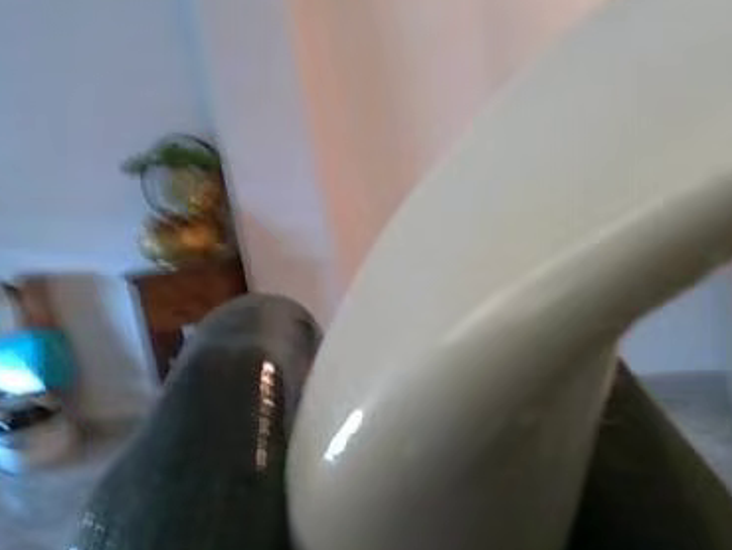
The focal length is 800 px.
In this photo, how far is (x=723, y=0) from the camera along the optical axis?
0.067m

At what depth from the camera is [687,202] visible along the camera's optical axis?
61 millimetres

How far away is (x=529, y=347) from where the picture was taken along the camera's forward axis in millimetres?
64

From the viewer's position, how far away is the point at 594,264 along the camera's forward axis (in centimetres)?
6.3

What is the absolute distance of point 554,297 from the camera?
6.4cm

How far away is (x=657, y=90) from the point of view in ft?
0.218

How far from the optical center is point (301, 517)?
0.194 ft

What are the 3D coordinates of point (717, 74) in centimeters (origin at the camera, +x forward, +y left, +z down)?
(6.4, -2.6, -1.5)

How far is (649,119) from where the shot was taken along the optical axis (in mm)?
66

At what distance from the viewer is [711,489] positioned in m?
0.074

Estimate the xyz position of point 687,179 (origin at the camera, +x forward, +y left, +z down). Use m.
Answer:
(0.061, -0.023, -0.007)
